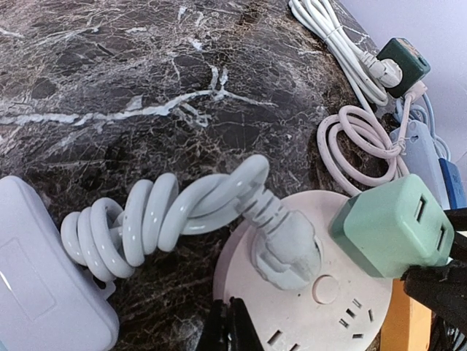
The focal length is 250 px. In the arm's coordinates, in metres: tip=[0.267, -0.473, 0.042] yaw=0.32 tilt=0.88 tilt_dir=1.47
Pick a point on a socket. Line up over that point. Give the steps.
Socket: at (306, 322)
Where the gripper would land: (207, 300)
Error right in the picture ≈ 0.035 m
Error up in the picture ≈ -0.011 m
Picture right, in the arm's axes = (cos(yaw), sin(yaw)) = (cos(0.32), sin(0.32)) = (0.949, 0.315)
Picture up, in the arm's axes = (-sin(yaw), cos(yaw)) = (-0.315, 0.949)
Move = error right × picture right + error up × picture up = 0.035 × (0.949, 0.315) + (-0.011) × (-0.315, 0.949) = (0.037, 0.001) m
Goal = tip + move = (0.267, -0.473) + (0.037, 0.001) = (0.304, -0.472) m
Length of the move = √(0.037² + 0.001²) = 0.037 m
Lined up before the move (within 0.02 m)? 0.037 ≥ 0.02, so no
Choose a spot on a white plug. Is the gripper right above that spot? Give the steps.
White plug: at (288, 249)
Where the gripper would land: (207, 300)
Error right in the picture ≈ 0.012 m
Error up in the picture ≈ 0.023 m
Picture right, in the arm's axes = (cos(yaw), sin(yaw)) = (cos(0.32), sin(0.32)) = (0.949, 0.315)
Picture up, in the arm's axes = (-sin(yaw), cos(yaw)) = (-0.315, 0.949)
Move = error right × picture right + error up × picture up = 0.012 × (0.949, 0.315) + 0.023 × (-0.315, 0.949) = (0.004, 0.026) m
Goal = tip + move = (0.267, -0.473) + (0.004, 0.026) = (0.271, -0.447) m
Length of the move = √(0.004² + 0.026²) = 0.026 m
Lined up (within 0.02 m)? 0.026 ≥ 0.02, so no
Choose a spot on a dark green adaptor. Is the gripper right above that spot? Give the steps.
Dark green adaptor: at (403, 65)
Where the gripper would land: (207, 300)
Error right in the picture ≈ 0.214 m
Error up in the picture ≈ 0.216 m
Picture right, in the arm's axes = (cos(yaw), sin(yaw)) = (cos(0.32), sin(0.32)) = (0.949, 0.315)
Picture up, in the arm's axes = (-sin(yaw), cos(yaw)) = (-0.315, 0.949)
Move = error right × picture right + error up × picture up = 0.214 × (0.949, 0.315) + 0.216 × (-0.315, 0.949) = (0.135, 0.272) m
Goal = tip + move = (0.267, -0.473) + (0.135, 0.272) = (0.402, -0.201) m
Length of the move = √(0.135² + 0.272²) = 0.304 m
Lined up (within 0.02 m)? 0.304 ≥ 0.02, so no
